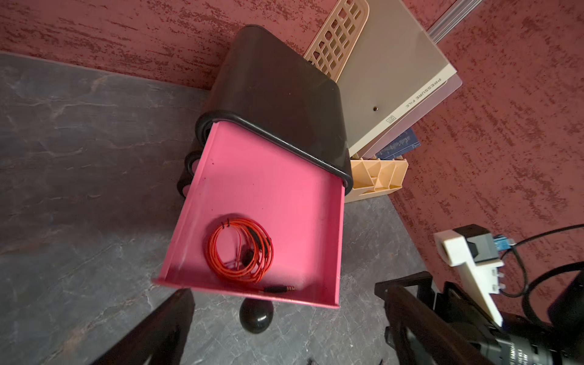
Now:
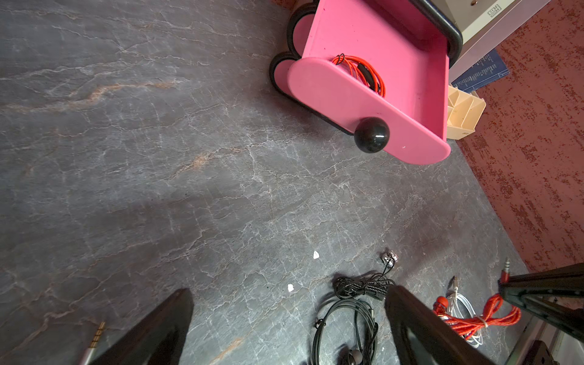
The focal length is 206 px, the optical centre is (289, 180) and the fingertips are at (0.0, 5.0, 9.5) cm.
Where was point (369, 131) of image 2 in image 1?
[251, 316]
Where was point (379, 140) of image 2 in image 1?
[262, 323]
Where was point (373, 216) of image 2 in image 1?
[298, 322]
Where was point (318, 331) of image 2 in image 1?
out of view
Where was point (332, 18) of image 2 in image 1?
[222, 169]
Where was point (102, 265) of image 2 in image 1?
out of view
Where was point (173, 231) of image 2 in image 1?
out of view
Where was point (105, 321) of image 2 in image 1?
out of view
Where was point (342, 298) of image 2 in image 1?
out of view
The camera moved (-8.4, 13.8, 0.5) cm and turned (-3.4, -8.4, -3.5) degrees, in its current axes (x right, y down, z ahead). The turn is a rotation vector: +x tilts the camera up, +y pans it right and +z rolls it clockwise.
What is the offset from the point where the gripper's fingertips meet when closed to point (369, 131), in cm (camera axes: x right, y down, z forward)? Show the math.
In image 1: (251, 316)
Lens distortion: small
With the camera's turn undone = (251, 316) rotated by (3.4, 8.4, 3.5) degrees = (275, 295)
Shift in y = 295 - 131 = 164 px
Pixels from centre = 295 - 180 = 115 px
Depth = (focal length * move down - pixels from centre * move ahead) / shift = (206 * 13.8 - 115 * 0.5) / 164 = (2842.8 - 57.5) / 164 = 2785.3 / 164 = 17.0 cm
Right of the camera: about 6.6 cm
Down from the camera: about -3.8 cm
Offset = (right, down, depth) - fingertips = (6.6, -3.8, 17.0) - (0.0, 5.0, 9.5) = (6.6, -8.8, 7.5) cm
Between the fingers? no
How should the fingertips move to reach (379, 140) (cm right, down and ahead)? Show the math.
In image 1: (262, 323)
Lens distortion: small
With the camera's turn undone = (262, 323) rotated by (3.4, 8.4, 3.5) degrees = (285, 303)
Shift in y = 303 - 140 = 163 px
Pixels from centre = 303 - 180 = 123 px
Depth = (focal length * move down - pixels from centre * move ahead) / shift = (206 * 13.8 - 123 * 0.5) / 163 = (2842.8 - 61.5) / 163 = 2781.3 / 163 = 17.1 cm
Right of the camera: about 7.5 cm
Down from the camera: about -3.1 cm
Offset = (right, down, depth) - fingertips = (7.5, -3.1, 17.1) - (0.0, 5.0, 9.5) = (7.5, -8.1, 7.6) cm
Between the fingers? no
